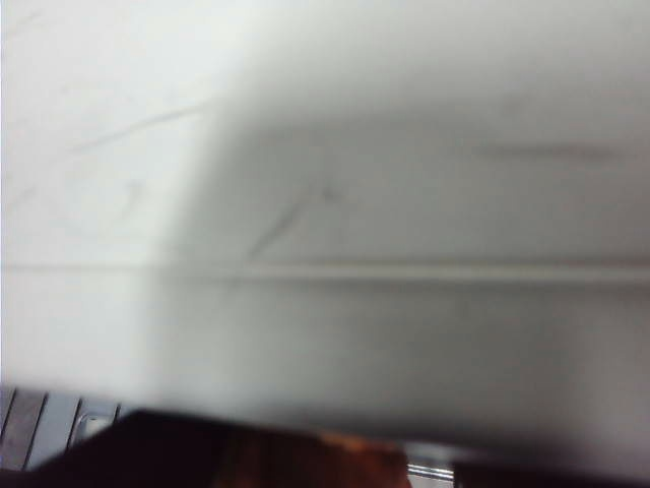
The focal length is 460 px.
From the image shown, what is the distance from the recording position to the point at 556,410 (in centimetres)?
7.0

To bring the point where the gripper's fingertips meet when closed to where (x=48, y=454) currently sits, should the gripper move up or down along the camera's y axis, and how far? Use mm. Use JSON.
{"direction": "down", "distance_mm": 106}

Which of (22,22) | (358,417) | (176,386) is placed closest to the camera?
(358,417)

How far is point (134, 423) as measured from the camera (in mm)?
81

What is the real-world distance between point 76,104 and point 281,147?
0.164 ft

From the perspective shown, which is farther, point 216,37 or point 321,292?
point 216,37

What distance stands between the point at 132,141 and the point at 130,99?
1.0cm

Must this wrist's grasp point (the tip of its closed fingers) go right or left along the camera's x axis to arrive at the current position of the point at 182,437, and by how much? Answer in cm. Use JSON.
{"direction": "left", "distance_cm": 2.9}

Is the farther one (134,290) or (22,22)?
(22,22)

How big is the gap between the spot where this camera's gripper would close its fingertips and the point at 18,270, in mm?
88

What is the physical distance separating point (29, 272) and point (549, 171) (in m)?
0.125

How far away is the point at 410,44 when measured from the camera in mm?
85

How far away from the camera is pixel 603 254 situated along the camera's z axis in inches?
2.44

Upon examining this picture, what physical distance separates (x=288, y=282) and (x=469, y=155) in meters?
0.035

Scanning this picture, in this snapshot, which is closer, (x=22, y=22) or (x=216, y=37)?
(x=216, y=37)

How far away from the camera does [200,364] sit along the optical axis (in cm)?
8.8

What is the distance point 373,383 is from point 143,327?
45 millimetres

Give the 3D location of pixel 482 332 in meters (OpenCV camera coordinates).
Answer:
(0.020, 0.012, 0.063)

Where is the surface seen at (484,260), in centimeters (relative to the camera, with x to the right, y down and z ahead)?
(2.2, 0.3, 6.6)

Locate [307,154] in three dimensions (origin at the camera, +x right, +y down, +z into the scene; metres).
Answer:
(-0.005, -0.016, 0.083)

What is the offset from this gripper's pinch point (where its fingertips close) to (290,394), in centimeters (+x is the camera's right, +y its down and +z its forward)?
(-0.8, -0.6, -5.2)

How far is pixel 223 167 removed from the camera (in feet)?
0.271

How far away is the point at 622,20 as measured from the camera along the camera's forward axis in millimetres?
73

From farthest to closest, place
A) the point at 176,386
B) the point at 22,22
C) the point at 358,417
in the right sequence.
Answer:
the point at 22,22 > the point at 176,386 > the point at 358,417

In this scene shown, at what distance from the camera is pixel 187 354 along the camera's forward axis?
0.288 feet

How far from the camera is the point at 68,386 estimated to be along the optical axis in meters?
0.097
